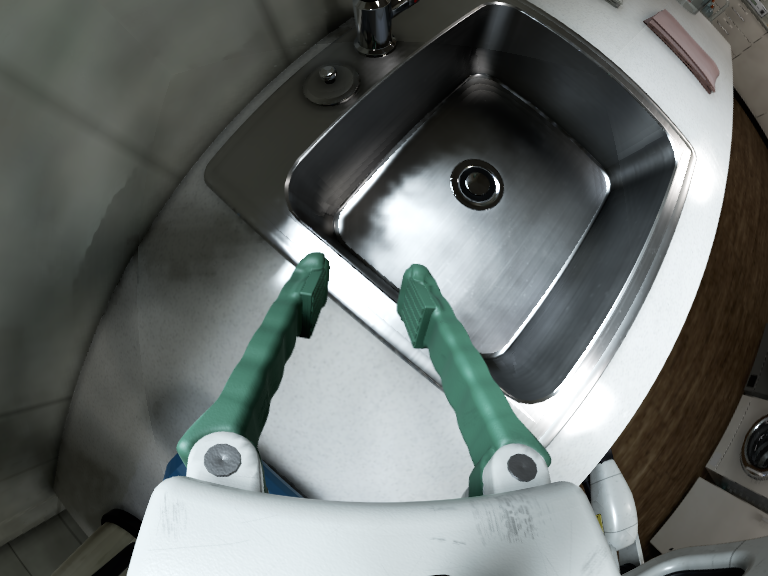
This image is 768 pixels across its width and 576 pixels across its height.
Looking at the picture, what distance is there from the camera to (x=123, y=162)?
0.721ft

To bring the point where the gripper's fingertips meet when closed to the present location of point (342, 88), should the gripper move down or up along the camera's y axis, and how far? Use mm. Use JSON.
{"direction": "up", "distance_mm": 223}

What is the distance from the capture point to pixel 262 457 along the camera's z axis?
29.6 centimetres

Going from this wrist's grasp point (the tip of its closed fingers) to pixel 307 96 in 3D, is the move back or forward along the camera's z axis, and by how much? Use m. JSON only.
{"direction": "forward", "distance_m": 0.130}

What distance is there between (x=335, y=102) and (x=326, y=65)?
2.45 inches

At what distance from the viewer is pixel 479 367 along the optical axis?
0.363ft

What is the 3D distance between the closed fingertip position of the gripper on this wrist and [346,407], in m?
0.17

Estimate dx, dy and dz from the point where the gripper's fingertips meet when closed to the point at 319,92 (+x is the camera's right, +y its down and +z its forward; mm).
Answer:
(-62, -220, 127)

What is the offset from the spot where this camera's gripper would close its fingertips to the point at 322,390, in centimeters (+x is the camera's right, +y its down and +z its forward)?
(-5.0, 10.4, 12.1)

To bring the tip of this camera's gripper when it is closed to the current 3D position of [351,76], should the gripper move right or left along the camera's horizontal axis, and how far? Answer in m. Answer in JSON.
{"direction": "left", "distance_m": 0.026}

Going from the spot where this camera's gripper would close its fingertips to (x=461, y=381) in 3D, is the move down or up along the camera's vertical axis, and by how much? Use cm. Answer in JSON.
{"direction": "down", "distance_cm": 3.6}

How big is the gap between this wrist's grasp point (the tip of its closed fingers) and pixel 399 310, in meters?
0.02

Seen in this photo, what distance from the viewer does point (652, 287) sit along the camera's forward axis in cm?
29.0

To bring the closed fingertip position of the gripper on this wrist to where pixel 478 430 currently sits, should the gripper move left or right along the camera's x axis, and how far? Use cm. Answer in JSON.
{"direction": "right", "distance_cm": 4.3}

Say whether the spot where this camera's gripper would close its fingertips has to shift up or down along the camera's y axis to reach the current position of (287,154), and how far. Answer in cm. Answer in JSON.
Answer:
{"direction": "up", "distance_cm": 14.3}

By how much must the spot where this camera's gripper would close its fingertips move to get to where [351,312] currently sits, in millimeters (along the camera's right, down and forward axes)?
(-20, 25, 121)

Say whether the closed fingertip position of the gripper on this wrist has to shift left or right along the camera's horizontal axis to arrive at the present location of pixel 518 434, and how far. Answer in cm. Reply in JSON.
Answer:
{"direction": "right", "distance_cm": 5.2}

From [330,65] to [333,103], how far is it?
0.198 feet

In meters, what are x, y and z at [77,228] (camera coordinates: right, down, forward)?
(-0.315, -0.061, 0.209)

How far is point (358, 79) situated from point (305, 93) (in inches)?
2.48
